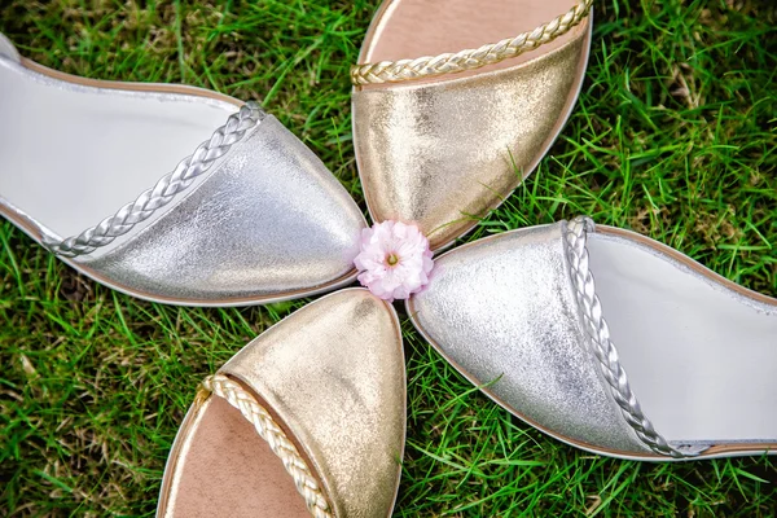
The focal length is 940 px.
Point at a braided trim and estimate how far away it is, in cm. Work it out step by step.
Location: (606, 346)
Edges: (565, 229), (655, 452)
Size in pixels = √((655 - 565)² + (452 - 229)²) = 240 px
True size ≈ 8.5 cm
Depth = focal length × true size / size in pixels = 940 × 8.5 / 240 = 33.3 cm
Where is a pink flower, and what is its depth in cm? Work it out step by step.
Location: (394, 260)
Edges: (387, 220), (400, 298)
Size in pixels = √((400 - 387)² + (298 - 220)²) = 79 px
True size ≈ 3.0 cm
Depth = focal length × true size / size in pixels = 940 × 3.0 / 79 = 35.7 cm
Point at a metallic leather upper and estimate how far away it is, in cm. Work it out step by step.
Location: (245, 229)
Edges: (97, 276), (349, 196)
Size in pixels = √((349 - 97)² + (276 - 196)²) = 264 px
True size ≈ 10.0 cm
Depth = focal length × true size / size in pixels = 940 × 10.0 / 264 = 35.6 cm
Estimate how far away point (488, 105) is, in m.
0.36
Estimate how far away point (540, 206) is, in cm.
39.0
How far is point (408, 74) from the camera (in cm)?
35.0
